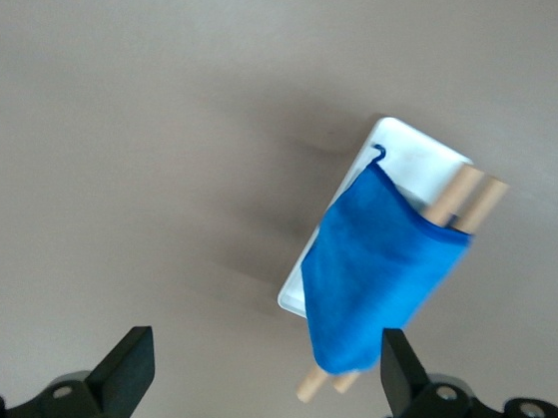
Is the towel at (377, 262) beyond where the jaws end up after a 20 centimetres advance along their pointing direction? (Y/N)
N
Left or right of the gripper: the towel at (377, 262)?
Right
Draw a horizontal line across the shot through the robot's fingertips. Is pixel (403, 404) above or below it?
Below
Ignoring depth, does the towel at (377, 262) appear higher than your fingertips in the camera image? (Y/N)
Y
